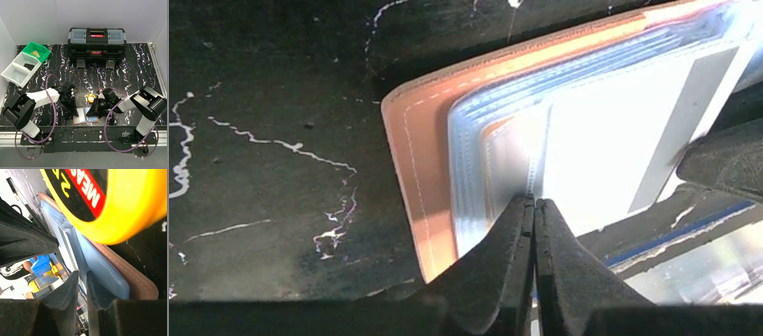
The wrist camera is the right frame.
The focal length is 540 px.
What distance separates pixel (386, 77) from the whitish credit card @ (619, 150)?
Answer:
0.070 m.
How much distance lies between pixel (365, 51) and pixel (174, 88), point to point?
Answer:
0.029 m.
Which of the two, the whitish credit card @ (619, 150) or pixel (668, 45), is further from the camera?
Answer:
The whitish credit card @ (619, 150).
